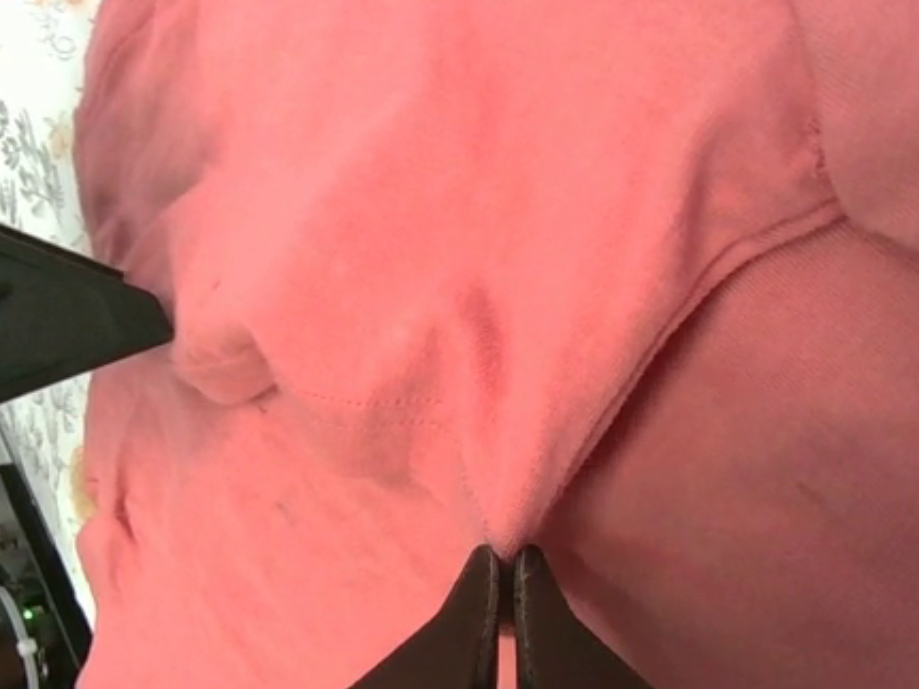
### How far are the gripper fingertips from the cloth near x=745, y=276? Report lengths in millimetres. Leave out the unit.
63

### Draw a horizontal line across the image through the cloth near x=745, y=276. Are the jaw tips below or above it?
below

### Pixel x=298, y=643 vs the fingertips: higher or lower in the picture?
lower

